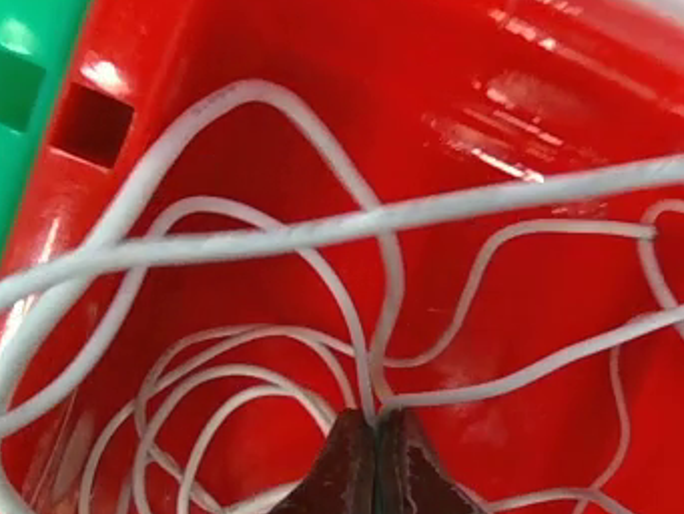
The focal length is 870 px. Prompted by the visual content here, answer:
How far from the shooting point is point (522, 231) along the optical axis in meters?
0.167

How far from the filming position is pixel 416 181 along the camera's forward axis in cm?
16.5

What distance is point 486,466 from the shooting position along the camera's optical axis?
175 millimetres

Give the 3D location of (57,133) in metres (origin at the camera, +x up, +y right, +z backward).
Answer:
(0.012, -0.029, -0.091)

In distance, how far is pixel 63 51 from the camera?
0.091 meters

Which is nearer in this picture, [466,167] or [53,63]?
[53,63]

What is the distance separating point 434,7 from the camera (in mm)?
92

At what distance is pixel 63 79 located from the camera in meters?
0.090

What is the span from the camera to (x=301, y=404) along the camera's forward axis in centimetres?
17.0

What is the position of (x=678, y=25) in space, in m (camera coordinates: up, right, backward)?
(0.025, 0.036, -0.093)

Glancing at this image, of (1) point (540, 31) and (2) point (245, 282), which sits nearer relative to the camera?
(1) point (540, 31)

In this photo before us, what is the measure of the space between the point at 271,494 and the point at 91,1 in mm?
108

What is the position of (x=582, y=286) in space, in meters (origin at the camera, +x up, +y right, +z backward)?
(-0.006, 0.048, -0.170)

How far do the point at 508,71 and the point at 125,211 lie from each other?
0.046 meters

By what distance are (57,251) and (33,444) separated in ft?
0.087

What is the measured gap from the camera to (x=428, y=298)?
0.552 ft

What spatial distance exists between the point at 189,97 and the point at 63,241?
2.2cm

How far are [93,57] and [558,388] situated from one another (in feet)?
0.385

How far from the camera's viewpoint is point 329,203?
16.5 cm
